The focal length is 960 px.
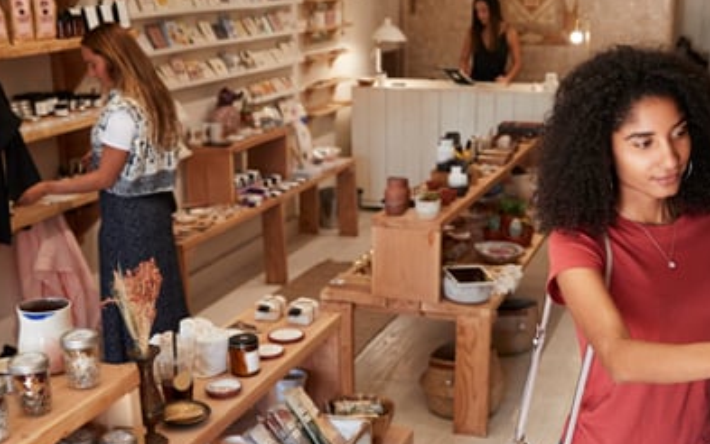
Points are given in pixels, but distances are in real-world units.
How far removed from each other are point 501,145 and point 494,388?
2.16 metres

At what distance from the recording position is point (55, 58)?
16.9ft

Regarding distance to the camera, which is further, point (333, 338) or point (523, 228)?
point (523, 228)

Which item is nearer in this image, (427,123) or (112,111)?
(112,111)

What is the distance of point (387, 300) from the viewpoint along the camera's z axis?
4.40m

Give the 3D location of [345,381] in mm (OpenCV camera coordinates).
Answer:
(-41, 738, 4412)

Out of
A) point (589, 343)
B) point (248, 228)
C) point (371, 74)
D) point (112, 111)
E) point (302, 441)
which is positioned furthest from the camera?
point (371, 74)

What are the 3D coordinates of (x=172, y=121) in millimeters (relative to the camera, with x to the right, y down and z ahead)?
(-773, -421, 4224)

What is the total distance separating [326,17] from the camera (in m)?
8.60

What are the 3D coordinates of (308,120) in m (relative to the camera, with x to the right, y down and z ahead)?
(-0.40, -0.88, 8.51)

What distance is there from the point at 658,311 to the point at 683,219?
20cm

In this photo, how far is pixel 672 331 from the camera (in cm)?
190

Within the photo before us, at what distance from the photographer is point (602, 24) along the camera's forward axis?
35.0 ft

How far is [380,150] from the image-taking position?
8.49m

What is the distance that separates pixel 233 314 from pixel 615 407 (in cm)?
432

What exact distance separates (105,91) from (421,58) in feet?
23.4

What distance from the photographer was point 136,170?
13.6 ft

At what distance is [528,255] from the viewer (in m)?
5.02

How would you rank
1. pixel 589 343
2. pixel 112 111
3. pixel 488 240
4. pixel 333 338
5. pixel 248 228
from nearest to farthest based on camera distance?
1. pixel 589 343
2. pixel 333 338
3. pixel 112 111
4. pixel 488 240
5. pixel 248 228

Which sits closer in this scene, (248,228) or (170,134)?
(170,134)

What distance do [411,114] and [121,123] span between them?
177 inches

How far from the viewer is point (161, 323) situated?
175 inches

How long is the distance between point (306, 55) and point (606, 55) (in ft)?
21.4
